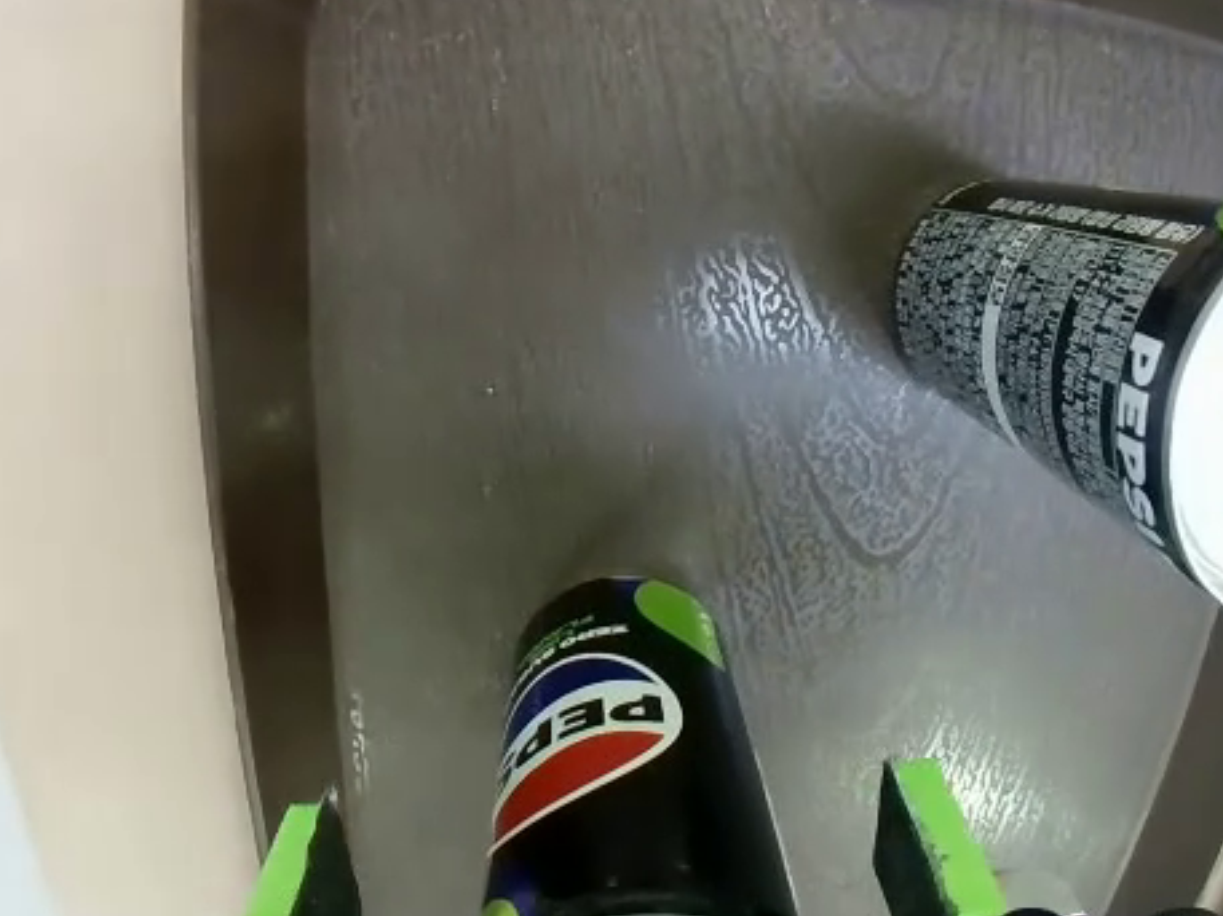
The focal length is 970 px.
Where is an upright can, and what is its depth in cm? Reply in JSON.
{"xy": [624, 834], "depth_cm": 13.6}
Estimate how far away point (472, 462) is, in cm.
22.2
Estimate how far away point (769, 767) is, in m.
0.250
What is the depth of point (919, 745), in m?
0.248
